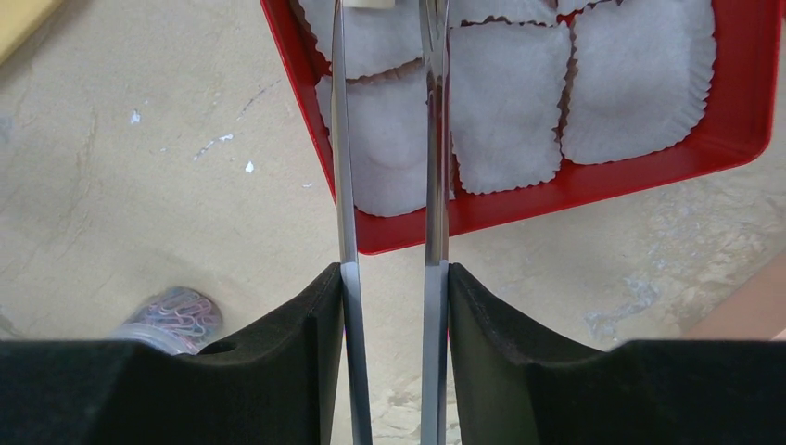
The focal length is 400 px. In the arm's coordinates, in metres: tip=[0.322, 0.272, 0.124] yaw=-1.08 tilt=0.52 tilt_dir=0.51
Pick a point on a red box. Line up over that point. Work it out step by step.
Red box: pixel (727, 141)
Going straight down, the gripper lands at: (399, 190)
Gap right in the picture: about 0.162 m
Gap up in the picture: about 0.038 m
Picture right, in the arm's axes = (cos(yaw), sin(yaw)) = (cos(-1.08), sin(-1.08)) = (0.471, -0.882)
Picture up, in the arm's axes = (-sin(yaw), cos(yaw)) = (0.882, 0.471)
Move = gap right * picture right + gap up * picture up = 0.162 * (0.471, -0.882) + 0.038 * (0.882, 0.471) = (0.110, -0.125) m
Goal = tip + move = (0.322, 0.272) + (0.110, -0.125) = (0.432, 0.147) m
Length of the move = sqrt(0.110^2 + (-0.125)^2) = 0.167 m
Lined up before the move (within 0.02 m)? 0.167 >= 0.02, so no
